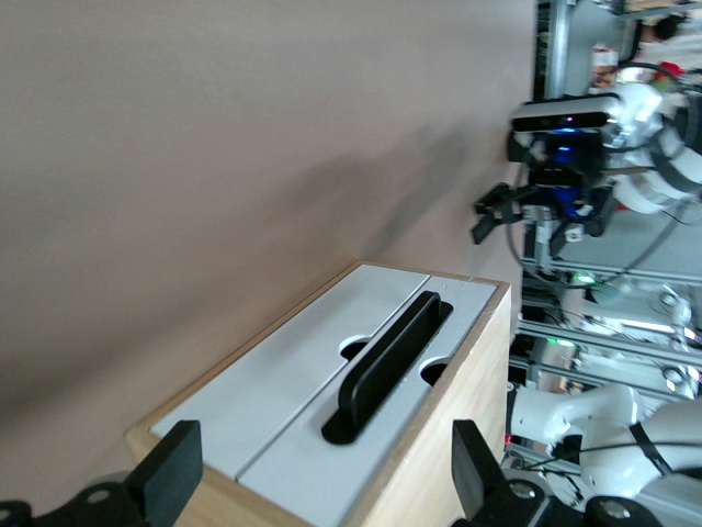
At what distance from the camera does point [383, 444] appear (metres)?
0.298 metres

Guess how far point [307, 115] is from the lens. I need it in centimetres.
47.2 centimetres

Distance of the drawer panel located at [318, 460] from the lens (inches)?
11.6 inches

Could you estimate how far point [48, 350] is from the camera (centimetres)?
28.5 centimetres

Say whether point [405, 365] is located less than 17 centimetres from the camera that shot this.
No

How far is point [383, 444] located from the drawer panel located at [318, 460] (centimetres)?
4.6 centimetres

